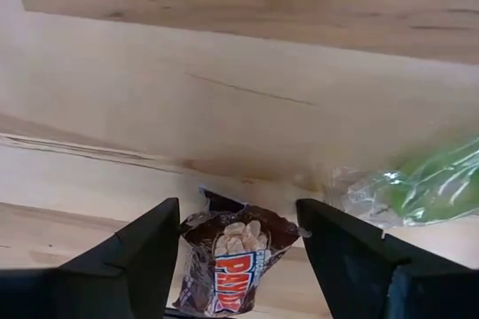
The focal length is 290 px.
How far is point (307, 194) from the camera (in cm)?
10.9
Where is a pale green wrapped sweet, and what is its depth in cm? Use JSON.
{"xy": [426, 186], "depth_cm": 9.6}
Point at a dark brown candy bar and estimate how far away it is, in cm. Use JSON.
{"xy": [235, 257], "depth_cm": 8.8}
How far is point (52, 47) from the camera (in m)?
0.081
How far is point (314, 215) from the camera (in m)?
0.093
